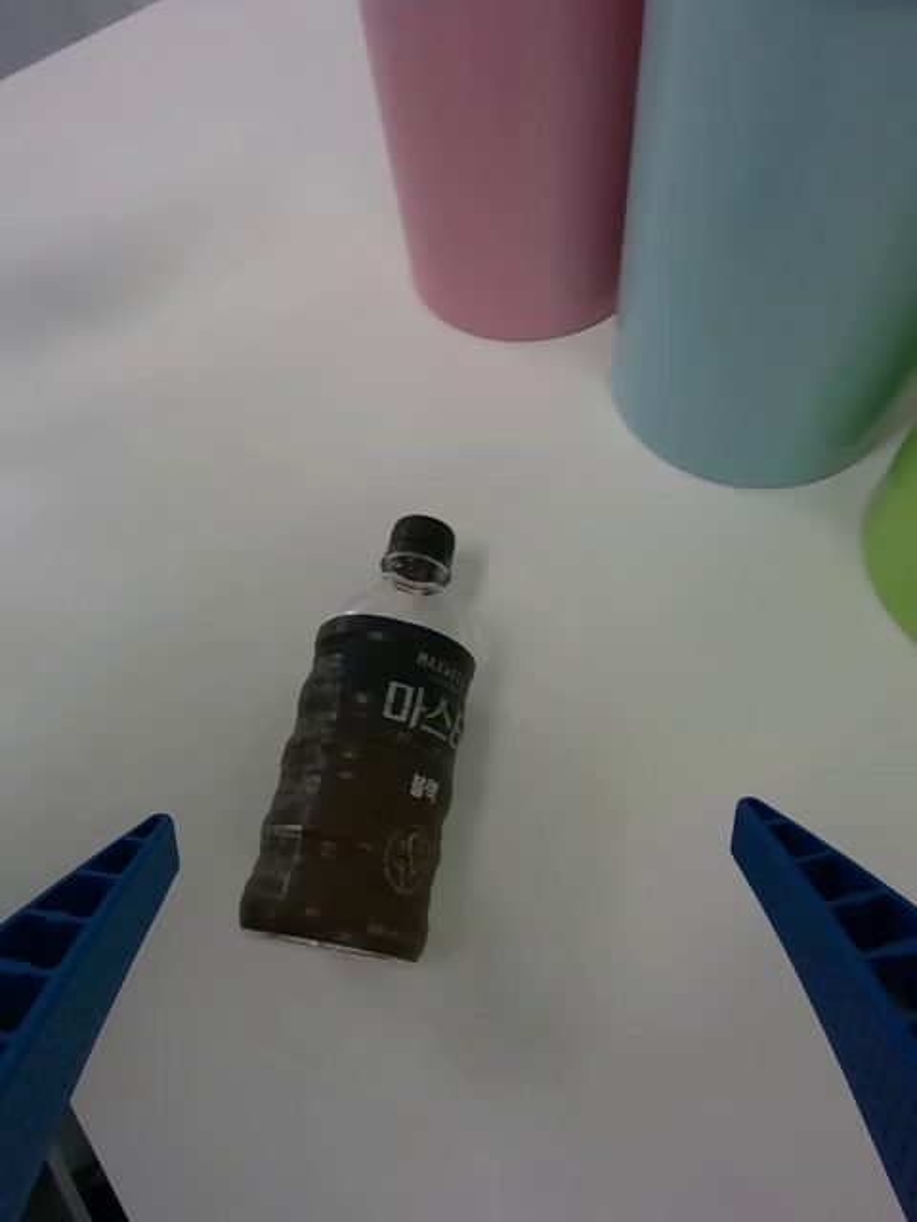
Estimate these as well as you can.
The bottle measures 6.4 centimetres across.
